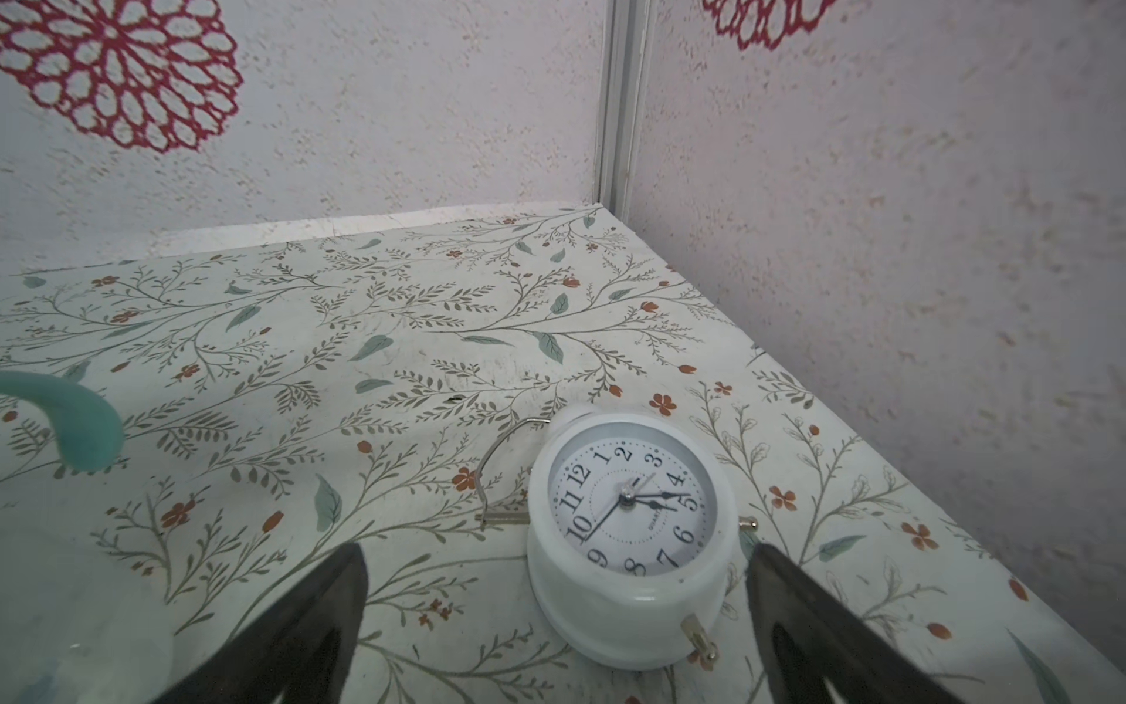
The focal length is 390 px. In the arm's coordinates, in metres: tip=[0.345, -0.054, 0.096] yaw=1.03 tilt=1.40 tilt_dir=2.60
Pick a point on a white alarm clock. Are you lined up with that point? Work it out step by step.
White alarm clock: at (621, 530)
Going straight down, the gripper lands at: (561, 692)
Offset right in the image: about 0.024 m
Offset up in the image: about 0.036 m
Image right, in the arm's axes = (cos(yaw), sin(yaw)) = (cos(1.03), sin(1.03)) = (0.515, 0.857)
Image up, in the arm's axes = (-sin(yaw), cos(yaw)) = (-0.857, 0.515)
Move = offset right * image right + offset up * image up = 0.024 * (0.515, 0.857) + 0.036 * (-0.857, 0.515) = (-0.018, 0.039) m
Target = tip + move = (0.345, -0.054) + (-0.018, 0.039) = (0.327, -0.015) m
Length of the move = sqrt((-0.018)^2 + 0.039^2) = 0.043 m
Lined up (within 0.02 m)? 0.043 >= 0.02, so no
